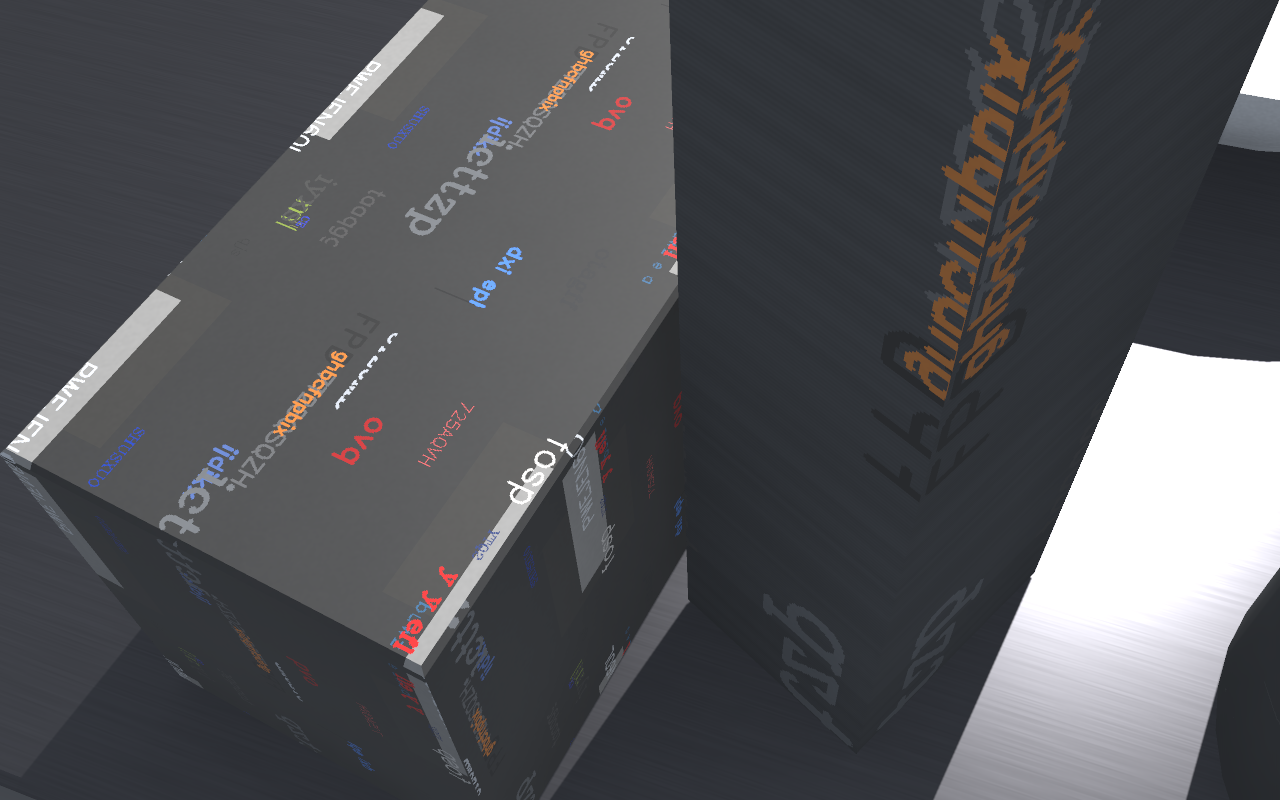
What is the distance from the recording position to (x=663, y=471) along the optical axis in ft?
0.670

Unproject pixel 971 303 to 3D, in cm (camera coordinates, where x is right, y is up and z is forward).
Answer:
(3.0, 0.9, 12.0)

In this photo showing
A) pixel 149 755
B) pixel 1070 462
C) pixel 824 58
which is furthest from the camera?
pixel 149 755

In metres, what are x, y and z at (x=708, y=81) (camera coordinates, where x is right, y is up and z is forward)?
(0.007, 0.031, 0.129)

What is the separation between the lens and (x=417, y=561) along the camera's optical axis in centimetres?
15.7

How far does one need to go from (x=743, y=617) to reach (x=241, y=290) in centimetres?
9.3

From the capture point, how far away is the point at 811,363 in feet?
0.485

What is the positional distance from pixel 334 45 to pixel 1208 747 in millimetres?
239

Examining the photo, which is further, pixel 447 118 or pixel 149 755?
pixel 149 755

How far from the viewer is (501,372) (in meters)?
0.172

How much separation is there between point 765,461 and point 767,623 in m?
0.045

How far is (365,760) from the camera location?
0.202 metres

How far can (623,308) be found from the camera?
0.177 meters

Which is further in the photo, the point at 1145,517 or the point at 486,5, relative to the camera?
the point at 1145,517

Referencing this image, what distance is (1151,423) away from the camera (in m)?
0.247

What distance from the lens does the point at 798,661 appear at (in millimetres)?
208

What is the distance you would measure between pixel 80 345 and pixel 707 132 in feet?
0.591

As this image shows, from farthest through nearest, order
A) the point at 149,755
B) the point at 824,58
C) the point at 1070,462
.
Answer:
the point at 149,755, the point at 1070,462, the point at 824,58

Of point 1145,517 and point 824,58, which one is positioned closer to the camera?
point 824,58

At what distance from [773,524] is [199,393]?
3.06 inches

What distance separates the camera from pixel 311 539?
159mm

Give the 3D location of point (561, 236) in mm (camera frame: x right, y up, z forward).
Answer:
(-11, 23, 185)

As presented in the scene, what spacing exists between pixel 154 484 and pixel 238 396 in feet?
0.050
